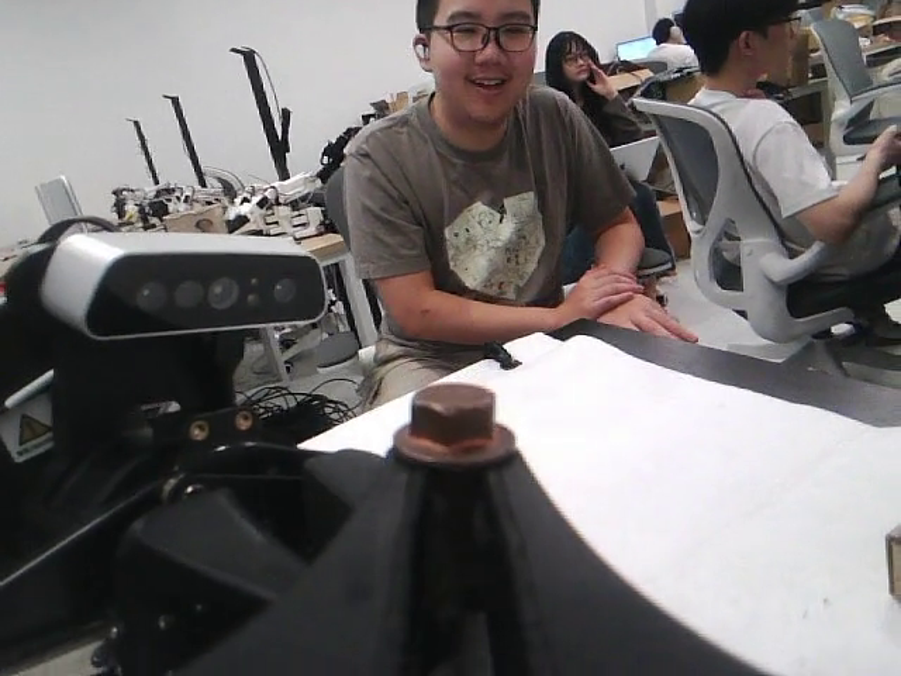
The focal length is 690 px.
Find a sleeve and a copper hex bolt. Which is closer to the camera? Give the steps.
Sleeve: at (790, 162), depth ≈ 153.7 cm
Copper hex bolt: at (452, 430), depth ≈ 10.1 cm
Compare the depths: 10.1 < 153.7
Closer: copper hex bolt
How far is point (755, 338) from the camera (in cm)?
255.2
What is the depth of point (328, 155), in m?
2.232
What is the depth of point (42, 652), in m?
0.145
